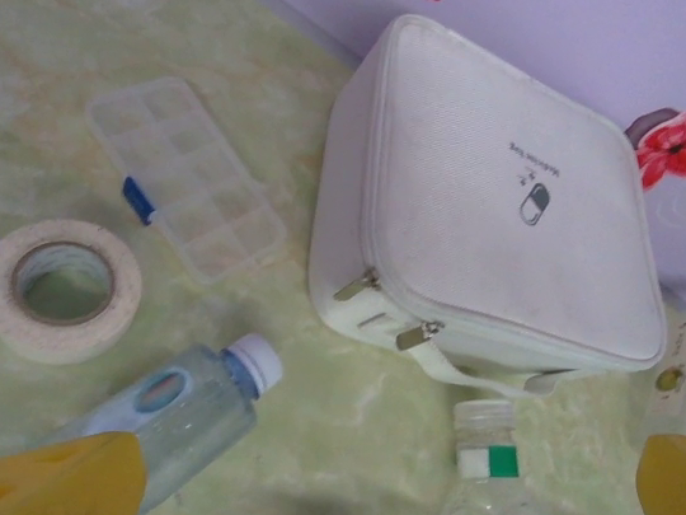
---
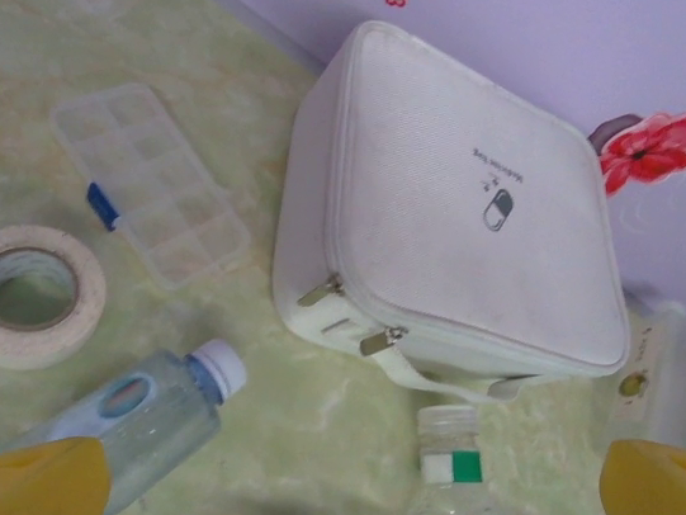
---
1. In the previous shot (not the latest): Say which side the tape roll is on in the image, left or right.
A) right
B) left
B) left
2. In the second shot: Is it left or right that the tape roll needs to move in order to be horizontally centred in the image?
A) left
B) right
B) right
